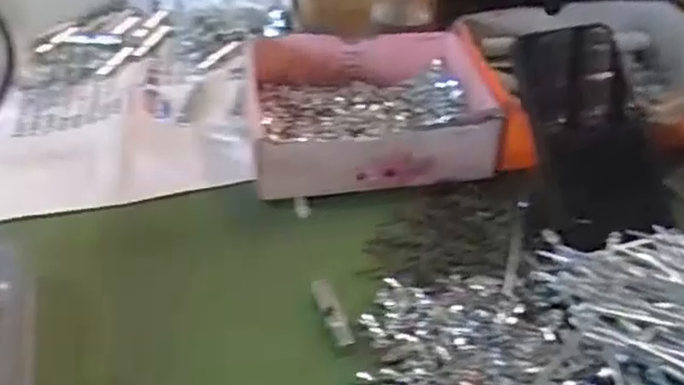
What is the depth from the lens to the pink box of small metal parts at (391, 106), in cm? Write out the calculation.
Opposite edges: (253, 129), (501, 107)
True size across the line of sight ≈ 19.1 cm
Size in the image = √((501 − 253)² + (129 − 107)²) = 249 px
Focal length ≈ 680 px
Distance = focal length × true size / size in the image = 680 × 19.1 / 249 = 52.2 cm
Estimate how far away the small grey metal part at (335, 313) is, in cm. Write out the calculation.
Opposite edges: (317, 280), (346, 346)
True size across the line of sight ≈ 4.4 cm
Size in the image = √((346 − 317)² + (346 − 280)²) = 72 px
Distance = focal length × true size / size in the image = 680 × 4.4 / 72 = 41.6 cm
